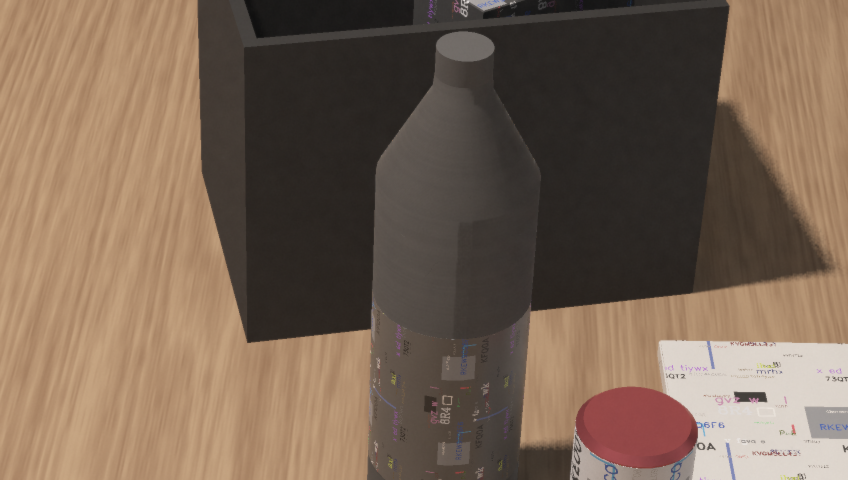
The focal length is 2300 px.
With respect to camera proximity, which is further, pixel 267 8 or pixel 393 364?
pixel 267 8

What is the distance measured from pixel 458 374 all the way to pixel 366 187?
0.213m

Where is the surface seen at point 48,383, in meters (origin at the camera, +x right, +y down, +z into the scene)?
(-0.234, 0.089, 1.436)

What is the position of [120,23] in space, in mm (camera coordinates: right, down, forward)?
(-237, -169, 1797)

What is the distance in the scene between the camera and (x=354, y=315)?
1.483m

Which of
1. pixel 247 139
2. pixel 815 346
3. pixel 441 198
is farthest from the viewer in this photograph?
pixel 815 346

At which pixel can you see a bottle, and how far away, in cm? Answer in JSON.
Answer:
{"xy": [452, 280], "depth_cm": 121.3}

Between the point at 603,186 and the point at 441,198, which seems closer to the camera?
the point at 441,198

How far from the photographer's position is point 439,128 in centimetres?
118.7

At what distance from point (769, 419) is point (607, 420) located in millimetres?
212

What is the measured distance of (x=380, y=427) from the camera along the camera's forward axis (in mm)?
1299

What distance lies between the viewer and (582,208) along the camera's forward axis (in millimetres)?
1474

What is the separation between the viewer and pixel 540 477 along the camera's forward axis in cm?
138.1

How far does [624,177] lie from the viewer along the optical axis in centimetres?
146.7

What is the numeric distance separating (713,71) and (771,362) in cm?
18.9

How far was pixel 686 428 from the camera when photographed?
4.047ft

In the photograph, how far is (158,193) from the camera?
5.281 feet

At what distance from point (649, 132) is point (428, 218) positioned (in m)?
0.298
